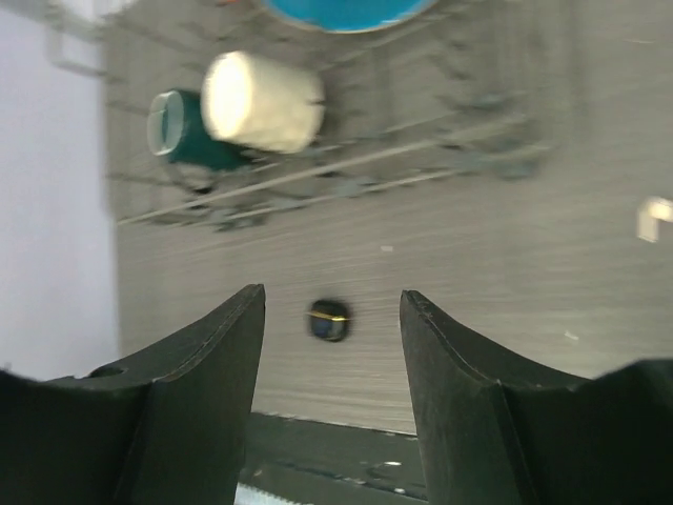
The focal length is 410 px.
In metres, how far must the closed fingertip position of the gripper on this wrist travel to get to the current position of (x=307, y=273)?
0.342

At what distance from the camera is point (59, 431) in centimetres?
4.7

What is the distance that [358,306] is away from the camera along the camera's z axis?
1.471ft

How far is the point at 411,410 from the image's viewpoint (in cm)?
41.0

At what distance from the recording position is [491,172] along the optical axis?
0.368 m

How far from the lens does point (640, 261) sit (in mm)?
304

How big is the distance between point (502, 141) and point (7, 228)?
0.784m

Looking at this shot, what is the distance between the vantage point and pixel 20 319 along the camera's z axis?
0.694 metres

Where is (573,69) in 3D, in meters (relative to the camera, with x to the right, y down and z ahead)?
(0.191, -0.148, 0.331)

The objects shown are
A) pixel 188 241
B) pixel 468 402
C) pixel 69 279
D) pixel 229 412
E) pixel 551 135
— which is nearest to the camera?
pixel 468 402

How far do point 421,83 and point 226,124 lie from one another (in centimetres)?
19.6

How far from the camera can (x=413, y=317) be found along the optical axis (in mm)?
120

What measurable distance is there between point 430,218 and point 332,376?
0.686ft

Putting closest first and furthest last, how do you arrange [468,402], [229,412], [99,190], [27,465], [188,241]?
[27,465] < [468,402] < [229,412] < [188,241] < [99,190]

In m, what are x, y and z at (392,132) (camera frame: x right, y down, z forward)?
(0.056, -0.123, 0.423)

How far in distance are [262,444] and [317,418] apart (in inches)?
4.00

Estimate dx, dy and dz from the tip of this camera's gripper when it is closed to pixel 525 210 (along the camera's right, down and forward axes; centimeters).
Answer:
(16.3, -5.3, 20.2)

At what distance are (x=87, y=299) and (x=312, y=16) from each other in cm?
68.7

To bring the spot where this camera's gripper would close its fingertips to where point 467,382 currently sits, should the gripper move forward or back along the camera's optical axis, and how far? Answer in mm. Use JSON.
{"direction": "back", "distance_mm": 77}

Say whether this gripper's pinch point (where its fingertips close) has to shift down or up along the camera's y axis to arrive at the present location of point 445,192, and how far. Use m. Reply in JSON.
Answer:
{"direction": "up", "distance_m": 0.075}

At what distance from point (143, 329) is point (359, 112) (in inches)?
20.46

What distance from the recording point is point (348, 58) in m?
0.449

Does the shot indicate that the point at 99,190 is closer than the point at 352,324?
No

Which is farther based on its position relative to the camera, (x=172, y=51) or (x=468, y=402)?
(x=172, y=51)

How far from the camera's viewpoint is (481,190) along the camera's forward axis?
0.374 meters

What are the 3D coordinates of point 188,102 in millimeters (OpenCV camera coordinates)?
(-159, -159, 435)
